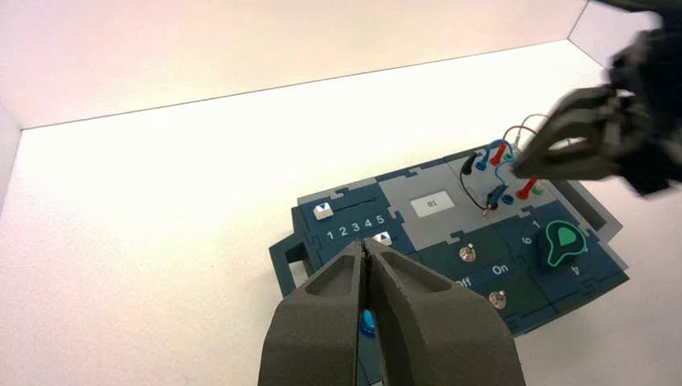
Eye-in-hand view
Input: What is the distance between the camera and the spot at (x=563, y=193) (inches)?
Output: 17.6
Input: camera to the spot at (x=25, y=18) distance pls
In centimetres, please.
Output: 40.8
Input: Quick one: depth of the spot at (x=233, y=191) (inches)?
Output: 18.1
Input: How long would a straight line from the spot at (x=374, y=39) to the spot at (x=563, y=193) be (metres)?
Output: 0.374
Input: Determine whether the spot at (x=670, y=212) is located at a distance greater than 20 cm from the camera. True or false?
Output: true
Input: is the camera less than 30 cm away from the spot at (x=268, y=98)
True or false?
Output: false
